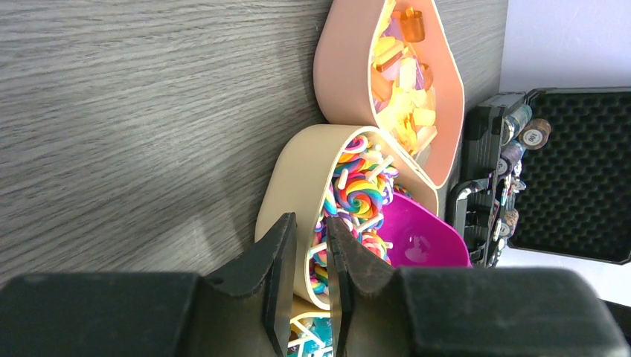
Quick check: how far is the surface at (207,100) from the surface at (423,70)? Tell me briefly.
Somewhere around 19.3 centimetres.
30 centimetres — is the surface at (303,90) closer than that to the camera? Answer yes or no.
Yes
what is distance of the surface at (207,100) to the camera
Answer in a sentence.
That's 14.1 centimetres.
Is the surface at (423,70) more remote from the camera than the surface at (536,181)? Answer yes or no.
No
